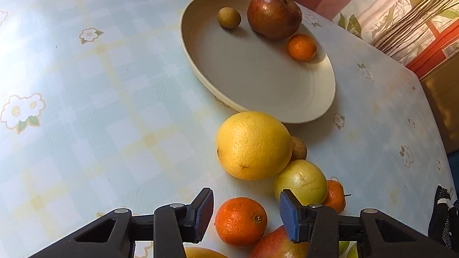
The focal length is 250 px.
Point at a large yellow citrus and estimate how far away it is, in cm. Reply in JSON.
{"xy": [253, 142], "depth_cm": 18.0}
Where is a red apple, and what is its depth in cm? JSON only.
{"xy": [274, 16], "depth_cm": 26.8}
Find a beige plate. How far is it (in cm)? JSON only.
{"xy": [251, 72], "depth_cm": 27.3}
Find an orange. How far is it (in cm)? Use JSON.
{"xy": [240, 224], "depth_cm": 17.2}
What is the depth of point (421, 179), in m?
0.359
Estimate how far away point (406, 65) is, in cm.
64.1
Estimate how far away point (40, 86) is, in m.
0.167
